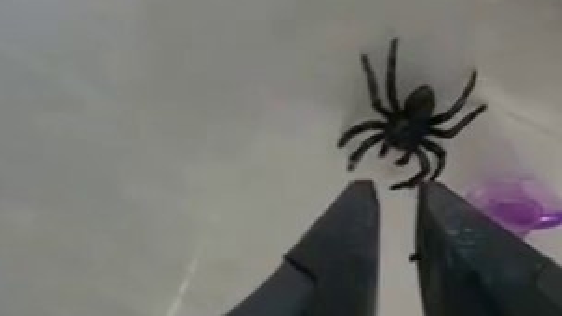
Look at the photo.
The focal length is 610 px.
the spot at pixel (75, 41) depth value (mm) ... 134
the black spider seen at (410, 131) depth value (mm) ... 134
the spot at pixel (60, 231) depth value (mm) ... 157
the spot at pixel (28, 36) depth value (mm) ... 135
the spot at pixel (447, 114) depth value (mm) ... 131
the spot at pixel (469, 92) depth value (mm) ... 128
